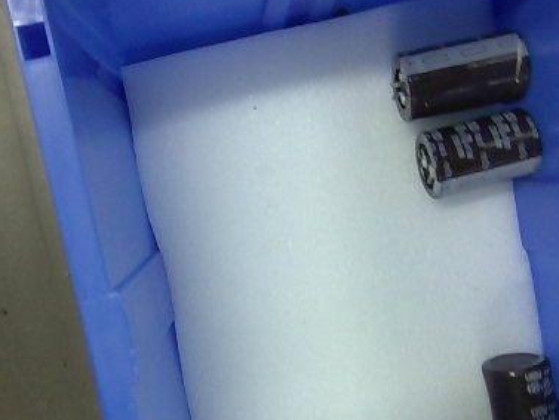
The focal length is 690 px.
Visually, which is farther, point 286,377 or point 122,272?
point 286,377

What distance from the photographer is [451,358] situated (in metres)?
0.336

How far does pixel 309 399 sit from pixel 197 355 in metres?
0.059

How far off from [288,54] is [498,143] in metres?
0.102

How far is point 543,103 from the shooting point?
0.300 meters

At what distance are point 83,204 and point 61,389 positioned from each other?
170 mm

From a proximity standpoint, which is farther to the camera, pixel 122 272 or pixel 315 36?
pixel 315 36

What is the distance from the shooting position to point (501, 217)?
336 mm

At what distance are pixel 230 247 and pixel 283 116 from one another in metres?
0.066

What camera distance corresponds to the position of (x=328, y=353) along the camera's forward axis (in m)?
0.332

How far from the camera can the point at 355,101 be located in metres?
0.328

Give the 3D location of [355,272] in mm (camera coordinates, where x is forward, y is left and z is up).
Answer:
(332, -36, -30)

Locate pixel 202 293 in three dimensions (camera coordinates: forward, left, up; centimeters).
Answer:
(32.5, 3.7, -4.0)

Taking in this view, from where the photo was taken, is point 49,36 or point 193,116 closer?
point 49,36

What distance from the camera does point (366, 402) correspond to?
0.335m

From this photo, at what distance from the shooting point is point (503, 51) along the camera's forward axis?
1.003 feet

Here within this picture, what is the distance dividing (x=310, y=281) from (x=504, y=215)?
98 millimetres

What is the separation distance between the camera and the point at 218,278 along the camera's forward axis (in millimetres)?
326

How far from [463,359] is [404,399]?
0.035 metres

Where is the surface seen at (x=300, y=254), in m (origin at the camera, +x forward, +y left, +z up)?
(0.329, -0.010, -0.021)

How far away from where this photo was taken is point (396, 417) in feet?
1.100
